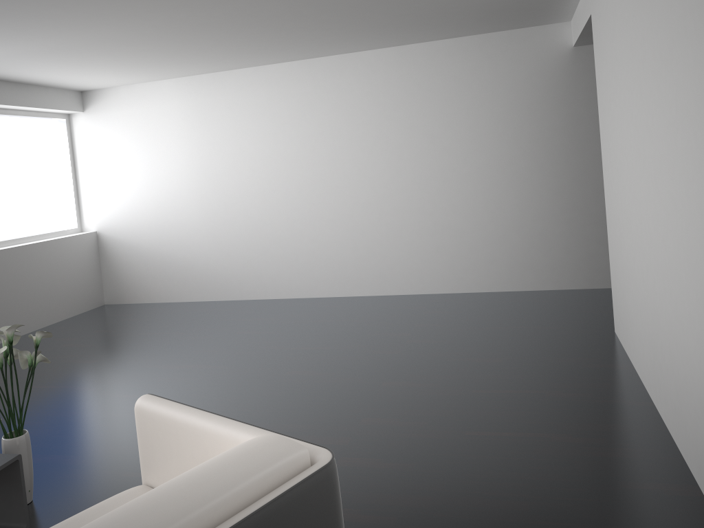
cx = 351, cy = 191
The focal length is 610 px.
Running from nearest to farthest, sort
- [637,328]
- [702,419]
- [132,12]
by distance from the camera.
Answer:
[702,419]
[637,328]
[132,12]

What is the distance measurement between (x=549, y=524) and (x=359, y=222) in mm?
4198

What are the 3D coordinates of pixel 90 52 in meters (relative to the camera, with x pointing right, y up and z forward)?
(-2.19, 1.16, 5.06)

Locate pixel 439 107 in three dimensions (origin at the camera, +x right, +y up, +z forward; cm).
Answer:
(86, 82, 595)

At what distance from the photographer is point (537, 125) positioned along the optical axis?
5.73 m

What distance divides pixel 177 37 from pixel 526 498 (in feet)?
13.2

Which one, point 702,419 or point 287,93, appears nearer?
point 702,419

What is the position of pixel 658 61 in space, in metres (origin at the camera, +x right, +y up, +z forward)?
(1.24, 0.52, 2.45)

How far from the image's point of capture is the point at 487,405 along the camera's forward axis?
3.27 meters

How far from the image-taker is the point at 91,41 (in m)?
4.69

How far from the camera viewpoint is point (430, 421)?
10.3 feet

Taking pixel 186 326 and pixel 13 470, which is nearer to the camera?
pixel 13 470

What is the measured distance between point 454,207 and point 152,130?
3.46 m

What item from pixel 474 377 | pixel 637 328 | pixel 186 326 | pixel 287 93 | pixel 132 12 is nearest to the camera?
pixel 637 328

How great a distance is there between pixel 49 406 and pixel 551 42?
16.5ft

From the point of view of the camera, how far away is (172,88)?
264 inches

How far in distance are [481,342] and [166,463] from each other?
2.91m

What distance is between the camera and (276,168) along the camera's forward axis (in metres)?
6.44

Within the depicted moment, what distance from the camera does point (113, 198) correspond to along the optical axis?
7.00 metres

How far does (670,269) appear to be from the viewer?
2.52 metres

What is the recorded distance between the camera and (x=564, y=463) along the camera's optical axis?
2598 millimetres

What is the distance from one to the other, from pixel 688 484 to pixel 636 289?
119 cm

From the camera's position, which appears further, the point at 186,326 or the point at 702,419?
the point at 186,326
